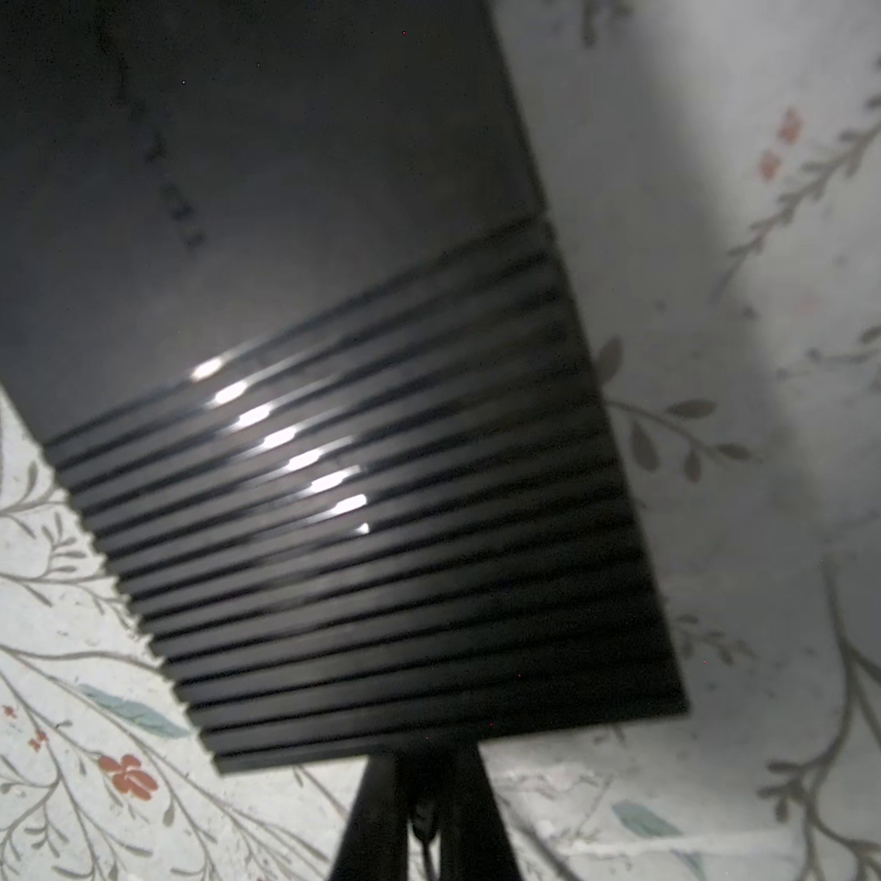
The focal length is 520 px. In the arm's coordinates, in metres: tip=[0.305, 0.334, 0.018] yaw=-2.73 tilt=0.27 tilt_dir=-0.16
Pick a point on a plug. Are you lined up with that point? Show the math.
Plug: at (423, 812)
Spot straight below the gripper: (429, 719)
Gap right in the image ≈ 0.005 m
Gap up in the image ≈ 0.011 m (measured in the arm's xy plane; from this camera angle, the point appears below the landing spot)
Image right, in the arm's axes = (cos(yaw), sin(yaw)) = (cos(-2.73), sin(-2.73)) = (-0.916, -0.400)
Image up, in the arm's axes = (-sin(yaw), cos(yaw)) = (0.400, -0.916)
Move = gap right × image right + gap up × image up = 0.005 × (-0.916, -0.400) + 0.011 × (0.400, -0.916) = (0.000, -0.012) m
Target = tip + move = (0.305, 0.334) + (0.000, -0.012) = (0.305, 0.322) m
Length of the move = √(0.000² + (-0.012)²) = 0.012 m
Lined up (within 0.02 m)? 0.012 < 0.02, so yes
